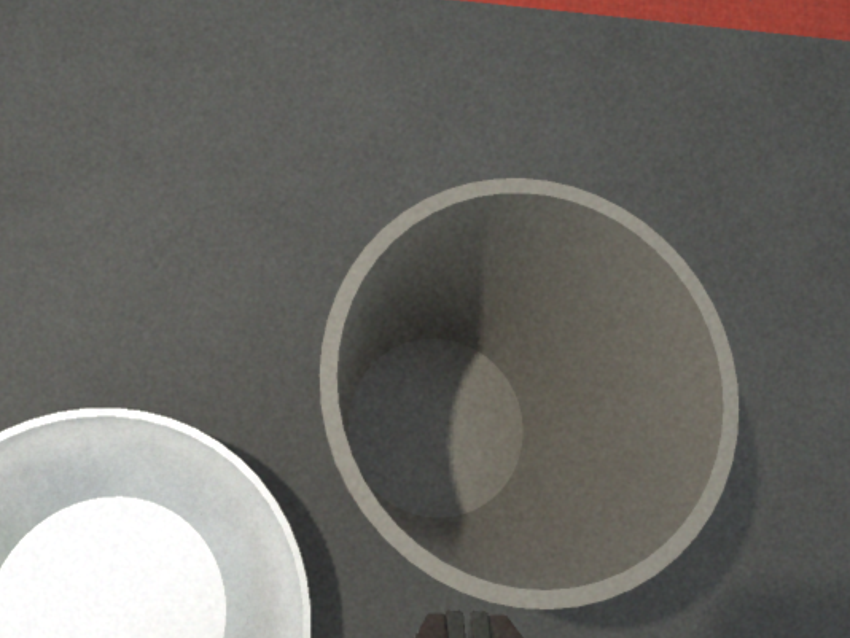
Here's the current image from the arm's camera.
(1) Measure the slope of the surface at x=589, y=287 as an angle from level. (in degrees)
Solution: About 83°.
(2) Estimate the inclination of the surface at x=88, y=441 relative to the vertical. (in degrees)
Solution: About 38°.
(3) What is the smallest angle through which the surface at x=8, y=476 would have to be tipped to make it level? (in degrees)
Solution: About 49°.
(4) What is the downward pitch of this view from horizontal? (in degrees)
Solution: About 73°.
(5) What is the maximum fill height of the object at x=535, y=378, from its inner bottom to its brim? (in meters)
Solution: About 0.11 m.
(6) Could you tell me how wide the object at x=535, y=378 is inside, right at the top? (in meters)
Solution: About 0.09 m.
